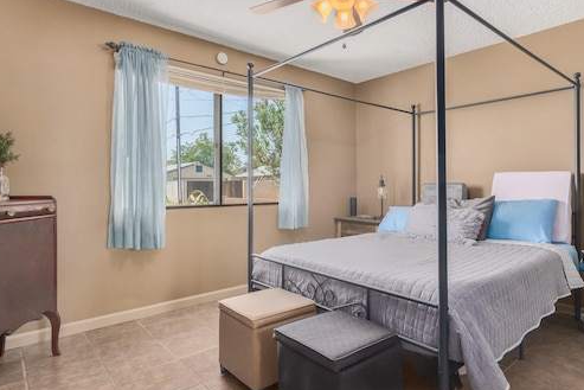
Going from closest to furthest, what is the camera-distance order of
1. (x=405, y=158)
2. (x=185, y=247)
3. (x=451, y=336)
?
1. (x=451, y=336)
2. (x=185, y=247)
3. (x=405, y=158)

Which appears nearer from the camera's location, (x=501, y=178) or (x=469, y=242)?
(x=469, y=242)

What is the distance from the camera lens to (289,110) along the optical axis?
4.06 meters

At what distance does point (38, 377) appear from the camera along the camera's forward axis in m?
2.29

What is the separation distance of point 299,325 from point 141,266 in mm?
2025

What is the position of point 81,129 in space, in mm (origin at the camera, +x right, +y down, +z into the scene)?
(-1648, -516, 2979)

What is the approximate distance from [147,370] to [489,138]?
3.52 m

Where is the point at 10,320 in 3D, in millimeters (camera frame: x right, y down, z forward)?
(-1615, 724, 2224)

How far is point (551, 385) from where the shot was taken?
1896mm

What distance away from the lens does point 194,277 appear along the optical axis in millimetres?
3546

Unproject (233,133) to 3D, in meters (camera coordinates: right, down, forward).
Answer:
(-0.61, -0.66, 3.90)

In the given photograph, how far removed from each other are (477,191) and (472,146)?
0.48 m

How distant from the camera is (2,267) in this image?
219 centimetres

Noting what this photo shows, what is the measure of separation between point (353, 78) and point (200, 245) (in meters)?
2.93

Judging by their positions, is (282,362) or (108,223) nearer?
(282,362)

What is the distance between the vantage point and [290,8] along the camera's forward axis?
290 centimetres

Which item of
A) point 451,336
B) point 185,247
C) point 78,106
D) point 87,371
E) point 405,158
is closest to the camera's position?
point 451,336

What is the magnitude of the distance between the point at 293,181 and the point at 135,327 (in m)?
2.05

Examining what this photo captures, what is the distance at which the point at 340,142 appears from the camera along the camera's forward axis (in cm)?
472

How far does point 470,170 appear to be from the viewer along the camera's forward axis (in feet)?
11.9

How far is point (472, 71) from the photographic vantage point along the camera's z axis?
359cm

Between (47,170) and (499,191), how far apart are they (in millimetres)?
3764

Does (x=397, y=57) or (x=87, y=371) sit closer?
(x=87, y=371)
